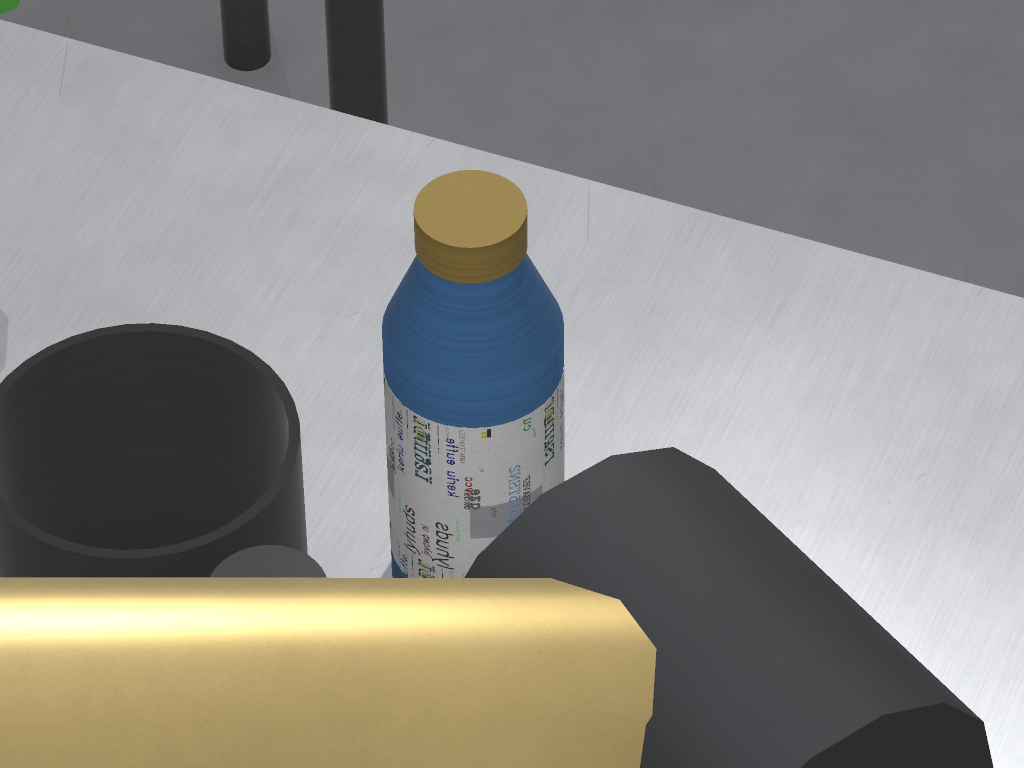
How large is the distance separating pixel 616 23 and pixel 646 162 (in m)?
0.123

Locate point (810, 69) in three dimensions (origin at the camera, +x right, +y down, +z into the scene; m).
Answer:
(0.175, -0.184, 2.638)

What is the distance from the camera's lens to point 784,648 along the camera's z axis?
882 millimetres

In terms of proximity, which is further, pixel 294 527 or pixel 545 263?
pixel 545 263

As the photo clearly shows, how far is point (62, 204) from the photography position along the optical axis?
4.580 ft

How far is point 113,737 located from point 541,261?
0.560 metres

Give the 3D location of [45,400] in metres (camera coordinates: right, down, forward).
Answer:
(-0.126, 0.004, 1.220)

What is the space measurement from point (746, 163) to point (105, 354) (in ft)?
4.552

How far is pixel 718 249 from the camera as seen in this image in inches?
54.30

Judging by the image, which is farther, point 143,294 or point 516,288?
point 143,294

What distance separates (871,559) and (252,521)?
0.685ft

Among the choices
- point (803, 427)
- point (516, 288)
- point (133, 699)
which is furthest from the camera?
point (803, 427)

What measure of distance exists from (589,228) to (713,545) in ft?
1.610

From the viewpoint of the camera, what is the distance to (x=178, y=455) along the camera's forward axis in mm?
1251

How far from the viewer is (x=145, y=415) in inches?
48.81

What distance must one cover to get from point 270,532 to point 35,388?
0.272 feet

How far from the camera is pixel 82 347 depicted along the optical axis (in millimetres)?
1216

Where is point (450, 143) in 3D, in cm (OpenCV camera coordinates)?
(-1.9, -7.6, 141.4)

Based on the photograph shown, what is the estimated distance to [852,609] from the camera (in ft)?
2.971

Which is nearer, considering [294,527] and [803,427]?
[294,527]

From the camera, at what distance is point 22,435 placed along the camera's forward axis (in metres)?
1.219

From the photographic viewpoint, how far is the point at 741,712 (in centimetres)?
87.2

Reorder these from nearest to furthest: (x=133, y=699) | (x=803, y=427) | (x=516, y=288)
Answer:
(x=133, y=699)
(x=516, y=288)
(x=803, y=427)
